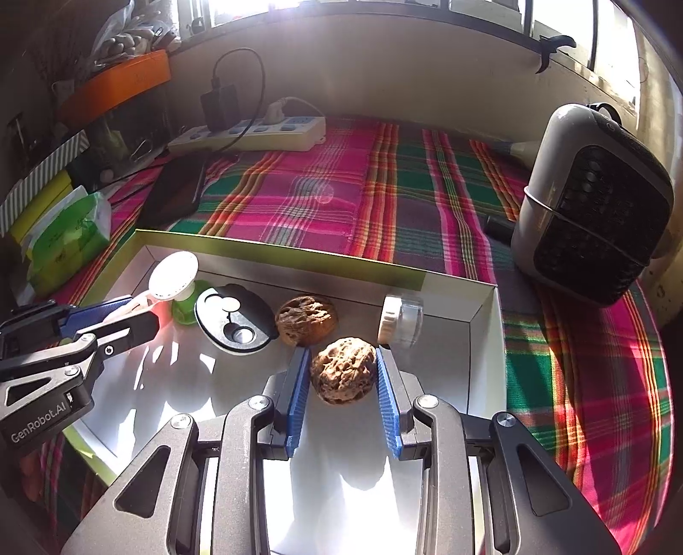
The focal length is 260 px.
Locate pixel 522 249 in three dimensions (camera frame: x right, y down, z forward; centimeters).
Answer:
(12.6, -2.5, 14.8)

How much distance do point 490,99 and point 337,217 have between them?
13.89 inches

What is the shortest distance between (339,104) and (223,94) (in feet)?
0.637

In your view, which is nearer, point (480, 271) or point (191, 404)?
point (191, 404)

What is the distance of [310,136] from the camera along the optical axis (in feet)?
0.935

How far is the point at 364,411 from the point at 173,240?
15.9 cm

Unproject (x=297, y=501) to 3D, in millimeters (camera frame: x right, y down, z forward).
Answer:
(-19, 97, 88)

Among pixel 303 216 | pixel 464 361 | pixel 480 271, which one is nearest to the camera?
pixel 464 361

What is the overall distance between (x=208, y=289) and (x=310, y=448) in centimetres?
9.8

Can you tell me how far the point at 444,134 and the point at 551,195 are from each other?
0.971 feet

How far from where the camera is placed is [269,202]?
0.218 meters

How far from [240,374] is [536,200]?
199 millimetres

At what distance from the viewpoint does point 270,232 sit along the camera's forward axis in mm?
193

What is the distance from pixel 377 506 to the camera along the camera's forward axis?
8.6cm

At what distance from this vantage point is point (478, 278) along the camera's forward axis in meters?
0.164

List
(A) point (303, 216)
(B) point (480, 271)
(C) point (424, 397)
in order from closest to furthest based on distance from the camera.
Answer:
1. (C) point (424, 397)
2. (B) point (480, 271)
3. (A) point (303, 216)

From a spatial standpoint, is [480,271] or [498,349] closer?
[498,349]

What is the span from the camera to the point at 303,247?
0.182 m

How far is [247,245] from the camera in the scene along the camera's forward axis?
13.8cm

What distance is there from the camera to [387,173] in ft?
0.826

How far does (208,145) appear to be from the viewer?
0.305 meters

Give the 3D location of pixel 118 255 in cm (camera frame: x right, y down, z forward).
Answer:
(-16.1, -2.2, 14.0)

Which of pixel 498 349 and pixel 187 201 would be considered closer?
pixel 498 349
